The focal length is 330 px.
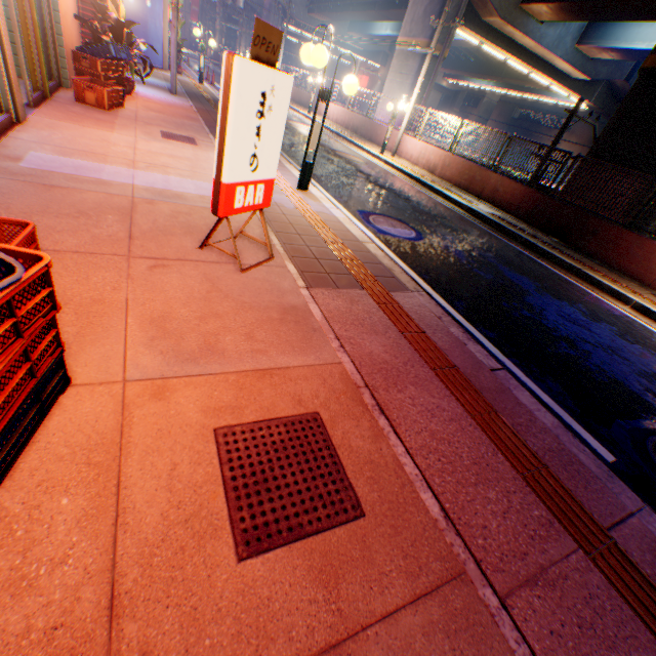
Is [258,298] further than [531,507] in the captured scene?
Yes

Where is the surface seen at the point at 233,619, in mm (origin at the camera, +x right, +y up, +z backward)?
(-361, -1110, -1248)

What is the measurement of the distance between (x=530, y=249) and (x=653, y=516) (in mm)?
8346

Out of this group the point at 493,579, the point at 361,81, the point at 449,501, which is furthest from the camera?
the point at 361,81

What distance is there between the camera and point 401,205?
896 centimetres

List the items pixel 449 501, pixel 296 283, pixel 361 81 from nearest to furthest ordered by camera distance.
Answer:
pixel 449 501 < pixel 296 283 < pixel 361 81

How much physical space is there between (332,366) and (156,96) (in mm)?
11963

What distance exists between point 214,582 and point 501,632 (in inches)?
50.6

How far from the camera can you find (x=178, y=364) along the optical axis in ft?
7.03

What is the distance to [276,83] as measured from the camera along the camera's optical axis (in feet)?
9.05

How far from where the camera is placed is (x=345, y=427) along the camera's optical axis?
6.97 feet

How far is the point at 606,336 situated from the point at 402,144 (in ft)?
47.3

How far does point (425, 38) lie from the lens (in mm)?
16984

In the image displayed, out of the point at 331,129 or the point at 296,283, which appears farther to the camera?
the point at 331,129

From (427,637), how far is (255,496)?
94 centimetres

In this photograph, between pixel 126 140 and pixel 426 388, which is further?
pixel 126 140

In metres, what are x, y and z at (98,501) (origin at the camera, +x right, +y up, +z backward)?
(-0.99, -0.75, -1.42)

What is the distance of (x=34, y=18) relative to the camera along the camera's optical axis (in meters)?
5.65

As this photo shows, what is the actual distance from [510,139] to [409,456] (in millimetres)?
13353

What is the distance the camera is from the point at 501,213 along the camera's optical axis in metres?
11.7

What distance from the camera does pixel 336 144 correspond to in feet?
51.5

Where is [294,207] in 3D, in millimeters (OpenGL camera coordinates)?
(-552, 1995, -5434)

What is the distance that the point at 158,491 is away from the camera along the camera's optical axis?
1520 mm
